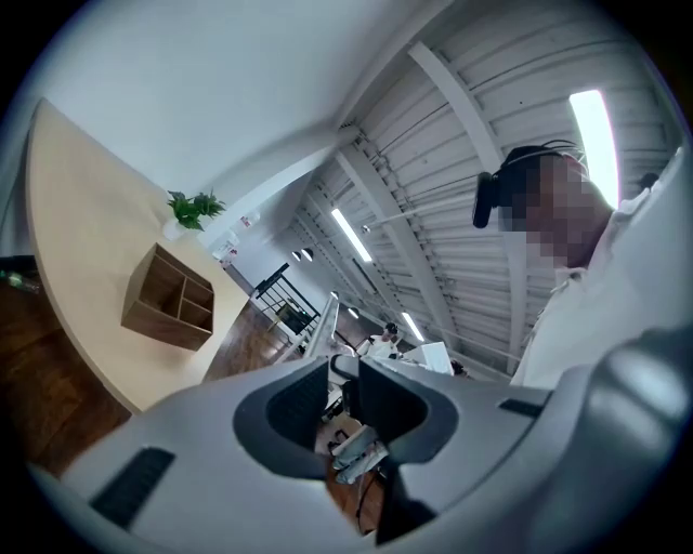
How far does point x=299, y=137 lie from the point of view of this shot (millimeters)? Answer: It's roughly 1410 mm from the lens.
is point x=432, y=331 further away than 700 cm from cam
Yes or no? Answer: no
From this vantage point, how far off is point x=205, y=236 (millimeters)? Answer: The camera is 1292 mm from point x=205, y=236.
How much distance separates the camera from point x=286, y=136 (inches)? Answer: The camera is 49.3 in from point x=286, y=136.
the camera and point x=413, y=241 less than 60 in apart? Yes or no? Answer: no
